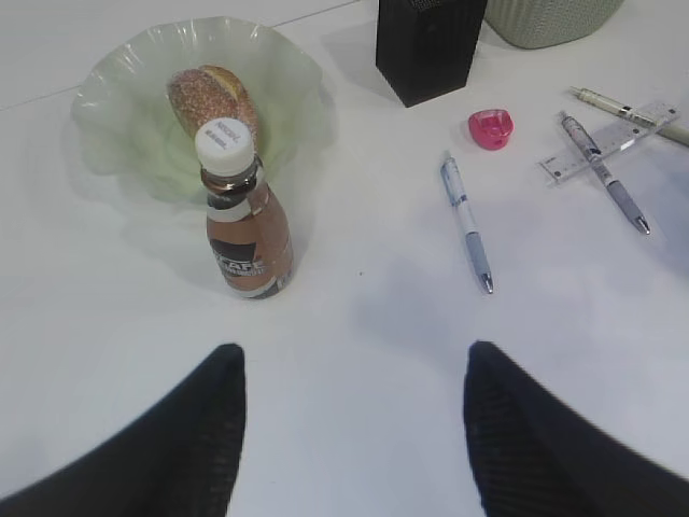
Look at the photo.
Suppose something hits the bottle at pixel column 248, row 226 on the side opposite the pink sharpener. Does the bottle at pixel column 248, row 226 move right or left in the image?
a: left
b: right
b
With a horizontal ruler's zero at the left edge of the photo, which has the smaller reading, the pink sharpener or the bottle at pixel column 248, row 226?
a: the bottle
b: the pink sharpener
a
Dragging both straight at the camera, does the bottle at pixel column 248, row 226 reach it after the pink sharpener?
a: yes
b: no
b
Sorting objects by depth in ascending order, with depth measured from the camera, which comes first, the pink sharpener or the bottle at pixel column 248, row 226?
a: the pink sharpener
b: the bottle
b
